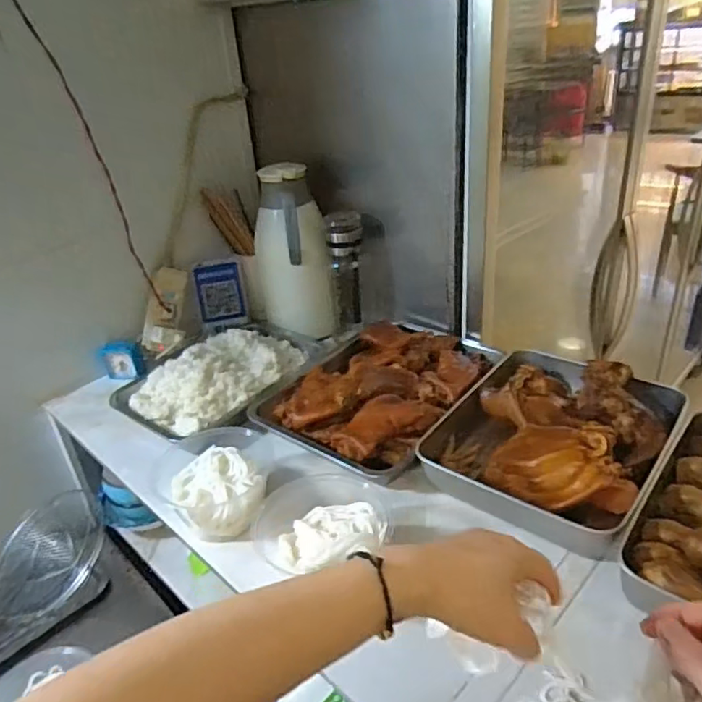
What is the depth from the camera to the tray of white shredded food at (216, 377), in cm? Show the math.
Opposite edges: (149, 429), (286, 337)
Actual size parallel to the image plane ≈ 26.4 cm
Size in the image = √((286 - 149)² + (429 - 337)²) = 165 px
Focal length ≈ 580 px
Distance from the camera = focal length · actual size / size in the image = 580 · 26.4 / 165 = 92.8 cm
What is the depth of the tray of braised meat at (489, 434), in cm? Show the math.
Opposite edges: (462, 398), (651, 487)
Actual size parallel to the image plane ≈ 26.8 cm
Size in the image = √((651 - 462)² + (487 - 398)²) = 209 px
Distance from the camera = focal length · actual size / size in the image = 580 · 26.8 / 209 = 74.4 cm
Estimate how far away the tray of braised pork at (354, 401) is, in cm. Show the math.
Opposite edges: (248, 414), (499, 354)
Actual size parallel to the image plane ≈ 38.7 cm
Size in the image = √((499 - 248)² + (414 - 354)²) = 258 px
Distance from the camera = focal length · actual size / size in the image = 580 · 38.7 / 258 = 87.0 cm
